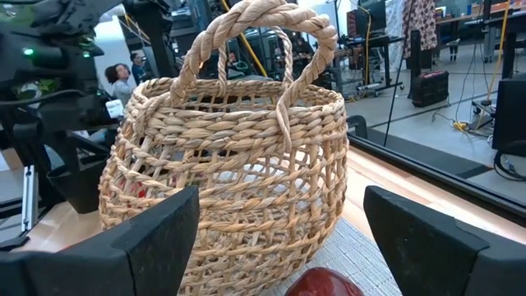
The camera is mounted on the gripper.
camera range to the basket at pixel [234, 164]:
0.174 m
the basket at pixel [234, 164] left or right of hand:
Left
